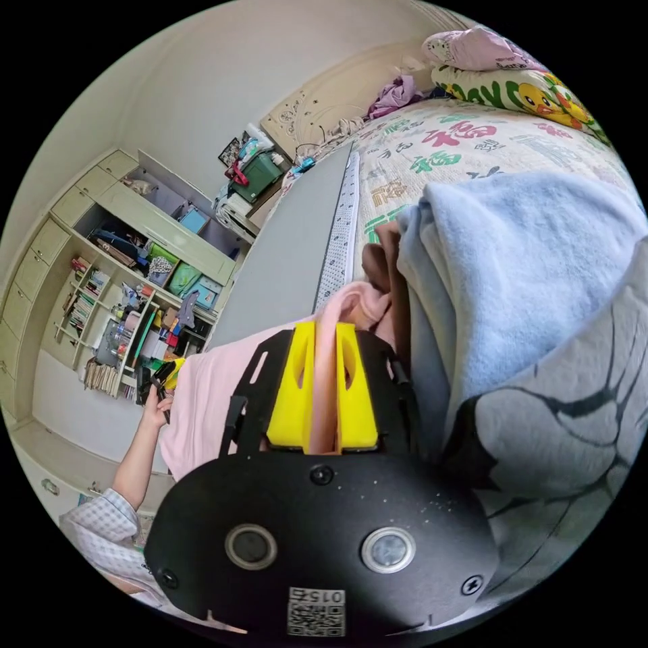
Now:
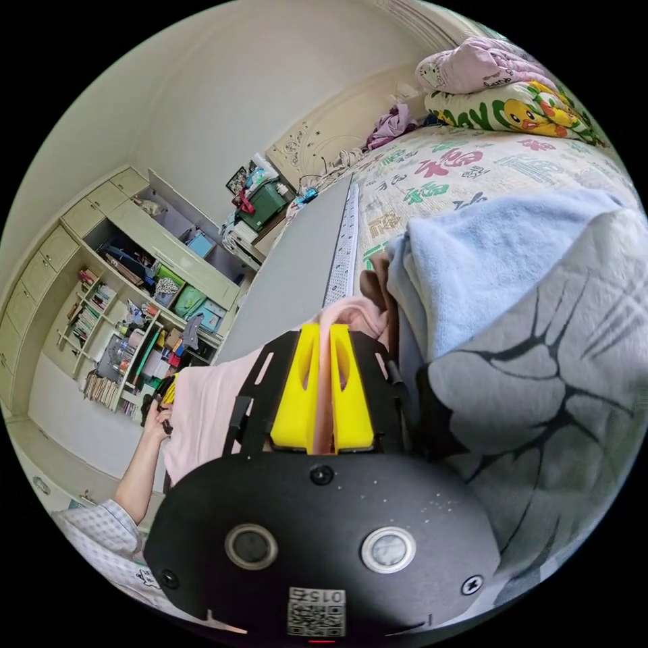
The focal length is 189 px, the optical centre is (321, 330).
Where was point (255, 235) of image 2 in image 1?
[249, 207]
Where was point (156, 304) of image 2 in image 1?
[151, 284]
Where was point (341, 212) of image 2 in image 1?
[340, 181]
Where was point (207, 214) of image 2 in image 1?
[199, 189]
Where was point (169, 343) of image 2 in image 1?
[166, 322]
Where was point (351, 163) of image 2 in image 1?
[351, 131]
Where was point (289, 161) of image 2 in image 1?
[284, 130]
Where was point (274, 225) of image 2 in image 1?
[269, 196]
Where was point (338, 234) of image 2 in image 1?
[337, 203]
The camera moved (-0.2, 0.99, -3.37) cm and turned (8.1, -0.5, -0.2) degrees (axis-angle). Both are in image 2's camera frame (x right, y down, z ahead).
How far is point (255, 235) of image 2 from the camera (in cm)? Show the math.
Match in image 1: (249, 207)
Lens distortion: too large to triangulate
Depth by eye ≈ 221.9 cm
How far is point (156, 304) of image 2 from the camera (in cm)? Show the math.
Match in image 1: (151, 284)
Lens distortion: too large to triangulate
Depth by eye ≈ 189.2 cm
